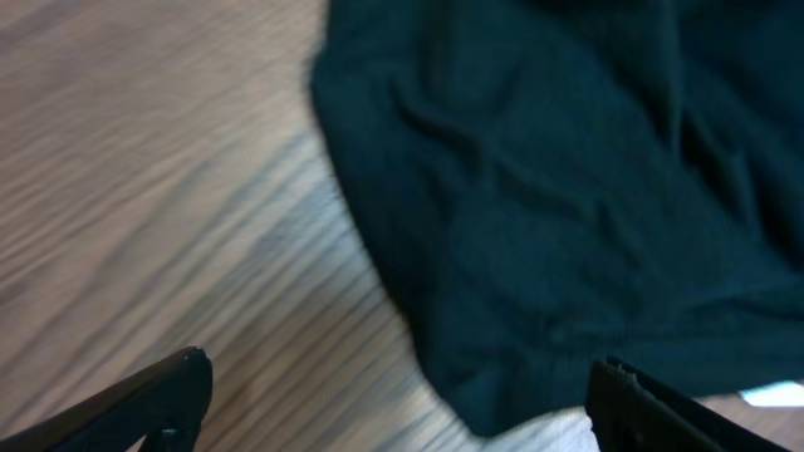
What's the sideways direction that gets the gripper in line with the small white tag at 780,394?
right

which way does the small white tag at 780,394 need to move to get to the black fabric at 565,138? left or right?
left

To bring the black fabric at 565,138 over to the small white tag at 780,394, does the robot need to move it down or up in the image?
down

